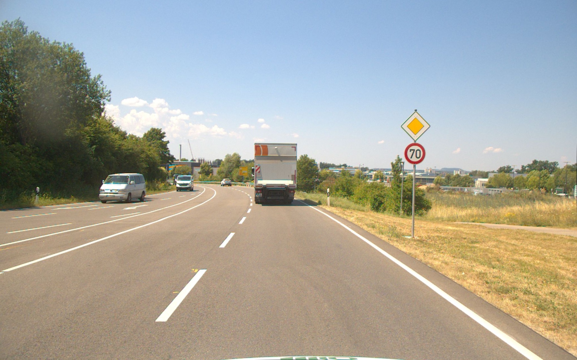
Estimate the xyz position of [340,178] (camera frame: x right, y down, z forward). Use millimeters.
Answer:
(6822, 214, 69251)

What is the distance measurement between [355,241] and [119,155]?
4604 cm

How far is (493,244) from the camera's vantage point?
39.1ft

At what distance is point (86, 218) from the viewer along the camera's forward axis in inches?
723

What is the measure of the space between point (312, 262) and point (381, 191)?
4920cm

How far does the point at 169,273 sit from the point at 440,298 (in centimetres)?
415

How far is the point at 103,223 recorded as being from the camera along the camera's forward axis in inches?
659

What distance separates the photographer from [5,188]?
34.0m

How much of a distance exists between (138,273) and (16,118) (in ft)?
117

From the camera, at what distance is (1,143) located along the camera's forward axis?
32594 millimetres

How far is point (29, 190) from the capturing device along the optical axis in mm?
35262

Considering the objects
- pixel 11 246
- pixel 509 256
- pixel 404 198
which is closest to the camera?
pixel 509 256

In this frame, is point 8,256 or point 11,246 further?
point 11,246

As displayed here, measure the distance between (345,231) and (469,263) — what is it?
5.58 meters

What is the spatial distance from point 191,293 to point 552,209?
24.3 meters

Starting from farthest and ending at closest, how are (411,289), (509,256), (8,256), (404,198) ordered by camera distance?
(404,198), (509,256), (8,256), (411,289)

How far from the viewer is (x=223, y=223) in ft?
53.8

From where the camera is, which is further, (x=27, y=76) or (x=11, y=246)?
(x=27, y=76)

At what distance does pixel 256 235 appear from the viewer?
13106 mm

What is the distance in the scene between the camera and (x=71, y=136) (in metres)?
42.6

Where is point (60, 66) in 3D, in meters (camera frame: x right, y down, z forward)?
(-17.31, -7.83, 36.08)

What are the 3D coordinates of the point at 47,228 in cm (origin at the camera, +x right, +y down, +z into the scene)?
(-759, 151, 1502)

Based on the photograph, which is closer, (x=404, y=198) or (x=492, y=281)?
(x=492, y=281)
